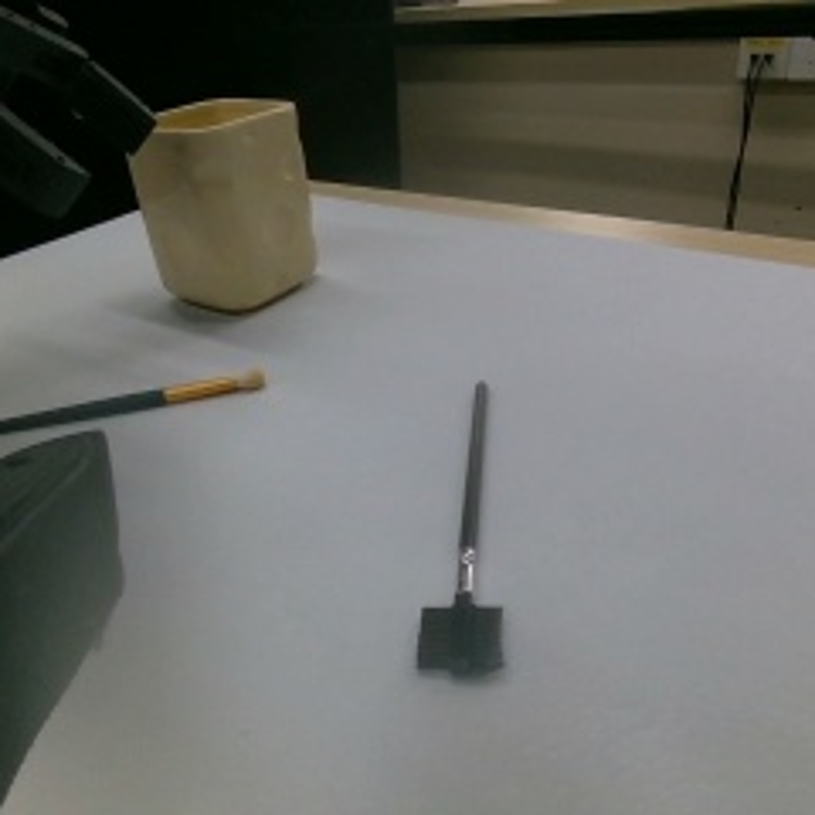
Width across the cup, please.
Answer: 3.8 inches wide.
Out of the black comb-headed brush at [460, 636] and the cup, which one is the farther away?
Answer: The cup.
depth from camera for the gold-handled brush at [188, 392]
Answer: I'd estimate 14.3 inches.
